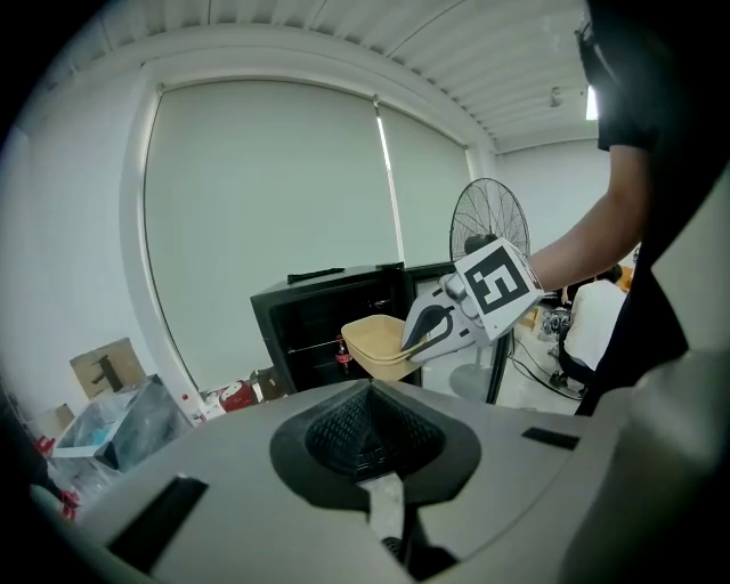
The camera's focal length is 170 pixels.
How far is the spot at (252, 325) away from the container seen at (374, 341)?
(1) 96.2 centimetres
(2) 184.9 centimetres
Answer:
1
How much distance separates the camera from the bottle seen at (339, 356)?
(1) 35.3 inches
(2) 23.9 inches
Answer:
2
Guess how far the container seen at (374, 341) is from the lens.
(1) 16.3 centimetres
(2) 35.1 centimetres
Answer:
2
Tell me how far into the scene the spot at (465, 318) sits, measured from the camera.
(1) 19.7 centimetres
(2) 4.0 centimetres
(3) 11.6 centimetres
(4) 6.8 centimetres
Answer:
1
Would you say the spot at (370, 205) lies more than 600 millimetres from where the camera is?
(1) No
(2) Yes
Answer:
2
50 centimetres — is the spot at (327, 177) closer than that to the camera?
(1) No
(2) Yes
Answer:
1
